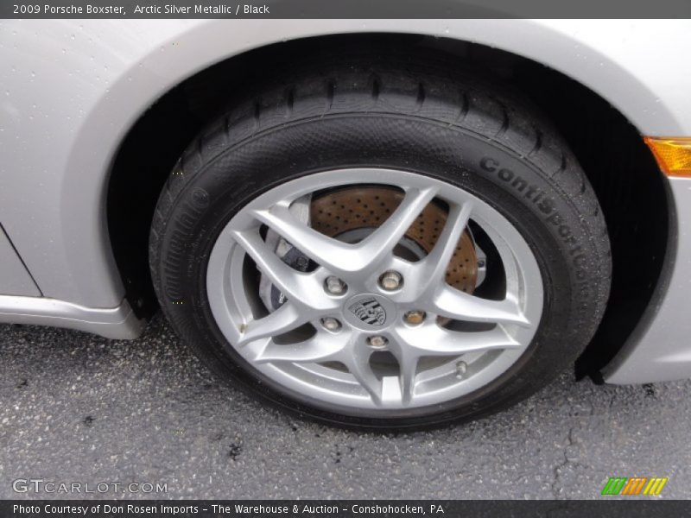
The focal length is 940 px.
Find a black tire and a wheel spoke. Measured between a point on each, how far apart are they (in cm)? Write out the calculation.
Black tire: pixel (402, 140), depth ~ 115.5 cm
Wheel spoke: pixel (346, 251), depth ~ 126.9 cm
Difference across the image ~ 15.3 cm
Depth difference = 126.9 - 115.5 = 11.4 cm
Total distance = sqrt(difference across the image**2 + depth difference**2) = sqrt(15.3**2 + 11.4**2) = 19.1 cm
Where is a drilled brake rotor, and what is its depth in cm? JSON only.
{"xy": [377, 211], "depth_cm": 130.1}
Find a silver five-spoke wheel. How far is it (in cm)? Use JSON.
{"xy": [375, 290], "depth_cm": 128.3}
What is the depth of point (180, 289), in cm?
131.3
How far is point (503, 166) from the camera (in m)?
1.164
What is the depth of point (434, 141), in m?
1.153
